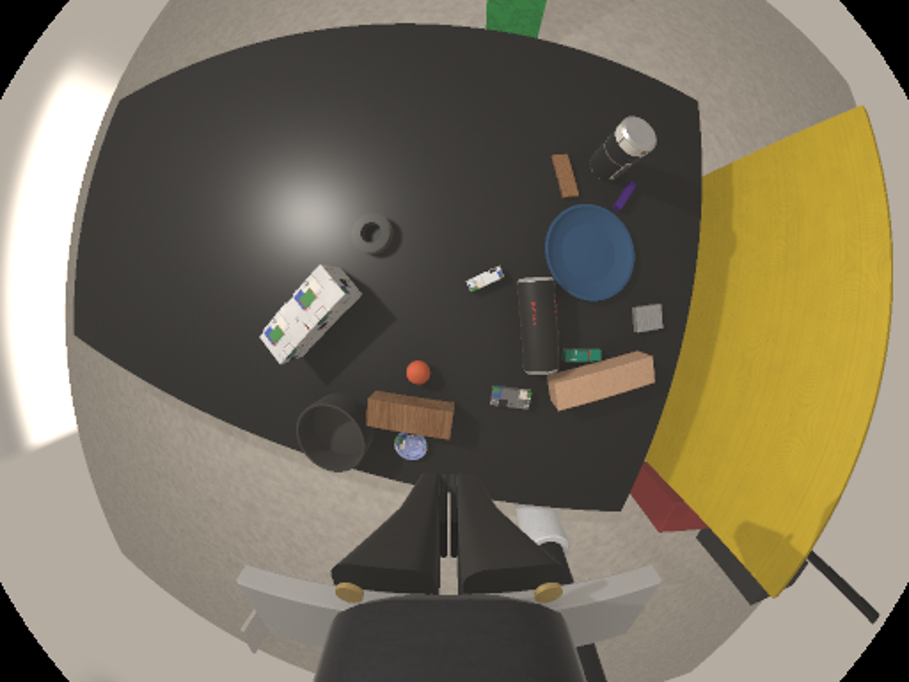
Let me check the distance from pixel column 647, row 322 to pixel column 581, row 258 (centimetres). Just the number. 14.8
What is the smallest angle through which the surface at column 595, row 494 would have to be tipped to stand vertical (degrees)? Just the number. 90
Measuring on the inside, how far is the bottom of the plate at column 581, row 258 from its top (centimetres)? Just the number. 1.3
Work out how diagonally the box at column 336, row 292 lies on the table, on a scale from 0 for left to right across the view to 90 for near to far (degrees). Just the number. 41
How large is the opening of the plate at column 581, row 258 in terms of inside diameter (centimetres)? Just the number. 13.9
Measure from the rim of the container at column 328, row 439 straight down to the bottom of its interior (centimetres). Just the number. 5.3
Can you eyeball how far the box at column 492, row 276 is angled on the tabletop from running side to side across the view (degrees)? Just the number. 25
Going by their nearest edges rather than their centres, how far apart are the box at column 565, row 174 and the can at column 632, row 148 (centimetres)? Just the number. 3.4
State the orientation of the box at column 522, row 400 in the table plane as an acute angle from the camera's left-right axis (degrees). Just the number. 8
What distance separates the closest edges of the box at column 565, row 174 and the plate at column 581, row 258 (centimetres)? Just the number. 1.8
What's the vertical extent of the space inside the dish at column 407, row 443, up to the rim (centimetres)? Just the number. 0.9
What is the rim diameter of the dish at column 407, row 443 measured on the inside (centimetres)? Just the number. 4.6
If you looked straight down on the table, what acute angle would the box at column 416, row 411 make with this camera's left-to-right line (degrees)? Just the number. 7
